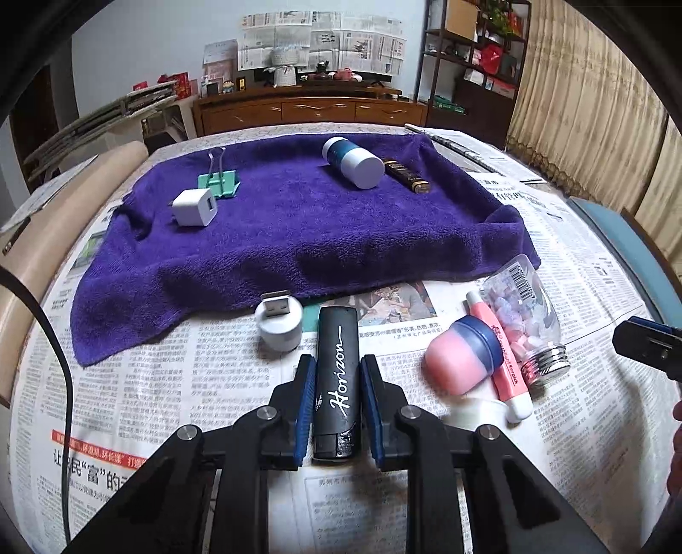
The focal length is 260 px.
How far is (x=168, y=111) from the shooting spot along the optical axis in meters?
1.238

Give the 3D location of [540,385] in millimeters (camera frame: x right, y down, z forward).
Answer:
(130, 56, 123)

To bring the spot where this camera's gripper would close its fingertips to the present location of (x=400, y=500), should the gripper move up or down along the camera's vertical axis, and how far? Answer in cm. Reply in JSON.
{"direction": "down", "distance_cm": 5.6}

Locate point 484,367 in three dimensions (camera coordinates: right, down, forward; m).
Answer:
(0.075, 0.036, 0.115)

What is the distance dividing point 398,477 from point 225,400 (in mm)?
90

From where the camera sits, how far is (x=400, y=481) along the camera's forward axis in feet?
0.311

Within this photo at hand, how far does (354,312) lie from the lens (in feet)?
0.461

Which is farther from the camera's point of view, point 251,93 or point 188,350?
point 251,93

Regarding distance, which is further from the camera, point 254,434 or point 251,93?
point 251,93

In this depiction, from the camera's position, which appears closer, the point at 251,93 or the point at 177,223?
the point at 177,223

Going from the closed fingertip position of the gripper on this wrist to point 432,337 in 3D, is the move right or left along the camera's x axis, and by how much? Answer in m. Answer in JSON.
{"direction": "right", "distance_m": 0.056}

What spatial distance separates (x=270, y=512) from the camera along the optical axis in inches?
3.25

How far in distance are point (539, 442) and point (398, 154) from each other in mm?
326

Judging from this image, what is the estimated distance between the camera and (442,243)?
0.502ft

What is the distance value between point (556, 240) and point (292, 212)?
0.301 meters

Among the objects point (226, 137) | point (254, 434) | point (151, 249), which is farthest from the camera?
point (226, 137)

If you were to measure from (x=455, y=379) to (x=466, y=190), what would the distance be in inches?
7.70

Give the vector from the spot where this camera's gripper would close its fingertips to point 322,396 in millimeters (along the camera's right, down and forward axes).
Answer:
(-6, 8, -25)

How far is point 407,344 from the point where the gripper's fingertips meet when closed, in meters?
0.042

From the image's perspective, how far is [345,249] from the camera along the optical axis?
13.9cm

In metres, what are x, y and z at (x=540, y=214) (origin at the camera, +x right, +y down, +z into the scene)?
(0.270, -0.109, 0.257)

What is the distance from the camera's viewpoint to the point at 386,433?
6.9cm

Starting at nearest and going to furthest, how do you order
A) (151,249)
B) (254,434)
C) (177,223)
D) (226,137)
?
(254,434), (151,249), (177,223), (226,137)

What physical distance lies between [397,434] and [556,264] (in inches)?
10.28

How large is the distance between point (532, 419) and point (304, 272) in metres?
0.161

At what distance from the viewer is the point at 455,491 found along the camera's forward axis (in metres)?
0.044

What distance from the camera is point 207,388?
0.118 m
